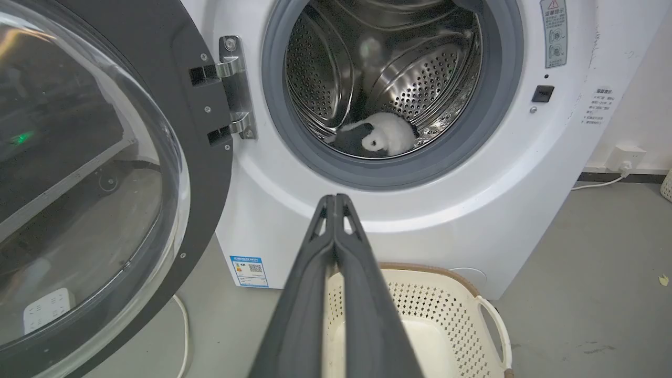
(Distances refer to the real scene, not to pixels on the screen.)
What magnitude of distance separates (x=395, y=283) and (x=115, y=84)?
52.7 centimetres

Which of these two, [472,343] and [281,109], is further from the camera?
[472,343]

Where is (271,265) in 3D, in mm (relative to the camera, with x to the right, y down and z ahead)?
(-138, 144, 557)

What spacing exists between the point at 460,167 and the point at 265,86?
324 mm

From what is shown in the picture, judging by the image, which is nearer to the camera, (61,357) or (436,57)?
(61,357)

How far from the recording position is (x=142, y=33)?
23.7 centimetres

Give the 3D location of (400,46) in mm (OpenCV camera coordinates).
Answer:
(103, -242, 405)

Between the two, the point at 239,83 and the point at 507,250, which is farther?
the point at 507,250

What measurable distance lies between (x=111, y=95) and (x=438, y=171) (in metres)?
0.41

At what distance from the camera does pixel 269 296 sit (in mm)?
625

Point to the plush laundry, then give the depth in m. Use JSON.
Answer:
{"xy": [380, 136], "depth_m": 0.481}

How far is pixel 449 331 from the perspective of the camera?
0.53m

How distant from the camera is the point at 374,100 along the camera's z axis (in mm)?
457

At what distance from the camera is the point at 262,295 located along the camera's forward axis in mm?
630

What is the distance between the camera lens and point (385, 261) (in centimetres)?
51.7

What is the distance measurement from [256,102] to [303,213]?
0.20m

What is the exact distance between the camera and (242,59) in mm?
345

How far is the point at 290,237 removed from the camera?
1.655ft
